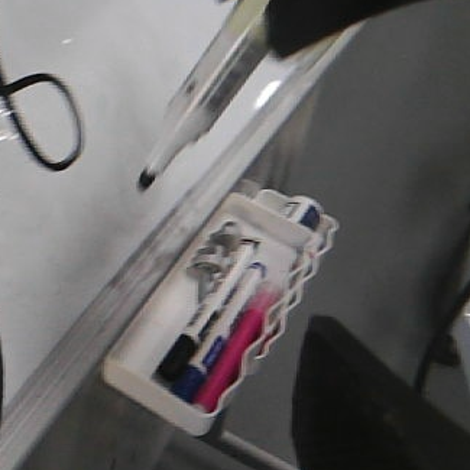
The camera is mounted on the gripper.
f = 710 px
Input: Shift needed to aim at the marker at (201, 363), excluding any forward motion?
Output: Right 3.8 cm / down 22.9 cm.
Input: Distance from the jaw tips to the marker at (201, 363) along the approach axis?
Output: 31.0 cm.
